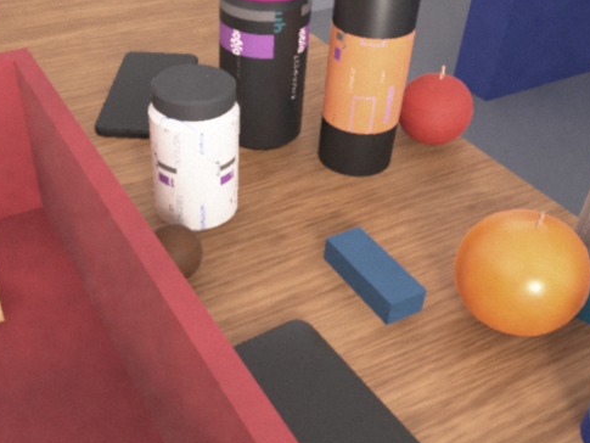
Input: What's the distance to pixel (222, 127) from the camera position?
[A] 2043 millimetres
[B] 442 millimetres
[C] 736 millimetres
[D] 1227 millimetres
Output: B
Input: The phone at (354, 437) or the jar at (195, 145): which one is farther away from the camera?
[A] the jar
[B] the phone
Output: A
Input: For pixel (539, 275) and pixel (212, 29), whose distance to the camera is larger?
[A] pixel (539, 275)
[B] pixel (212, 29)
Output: B
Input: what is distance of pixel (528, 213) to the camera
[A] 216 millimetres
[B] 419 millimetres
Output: B
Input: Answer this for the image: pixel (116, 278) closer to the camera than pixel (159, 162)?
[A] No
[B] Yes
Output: B
